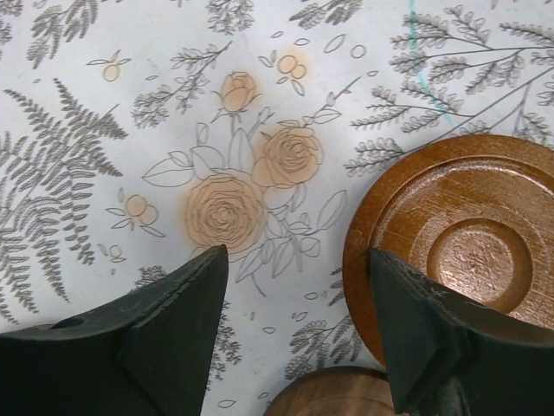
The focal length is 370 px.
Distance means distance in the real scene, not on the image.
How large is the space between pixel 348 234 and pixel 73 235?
13.5 cm

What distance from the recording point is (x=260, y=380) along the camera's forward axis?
0.17m

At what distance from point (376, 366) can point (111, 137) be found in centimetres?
16.3

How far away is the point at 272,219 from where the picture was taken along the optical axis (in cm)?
16.9

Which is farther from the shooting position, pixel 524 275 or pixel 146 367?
pixel 524 275

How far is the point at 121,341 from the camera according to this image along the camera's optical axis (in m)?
0.07

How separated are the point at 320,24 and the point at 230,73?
0.05 meters

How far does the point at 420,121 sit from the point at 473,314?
10.2 centimetres

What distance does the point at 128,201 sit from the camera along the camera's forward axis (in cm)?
18.4

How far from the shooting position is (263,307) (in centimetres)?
16.9

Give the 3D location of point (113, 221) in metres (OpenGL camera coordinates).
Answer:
(-0.078, -0.007, -0.185)

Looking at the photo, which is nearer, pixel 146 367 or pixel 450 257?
pixel 146 367

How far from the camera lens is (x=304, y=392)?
0.519ft

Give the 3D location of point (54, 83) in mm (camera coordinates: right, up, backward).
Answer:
(-111, 62, -194)

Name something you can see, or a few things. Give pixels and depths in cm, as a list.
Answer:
- coaster [497,243]: 14.3 cm

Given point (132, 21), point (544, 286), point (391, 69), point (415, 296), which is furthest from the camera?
point (132, 21)

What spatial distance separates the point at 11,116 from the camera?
7.81 inches

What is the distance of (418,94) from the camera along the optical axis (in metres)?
0.16
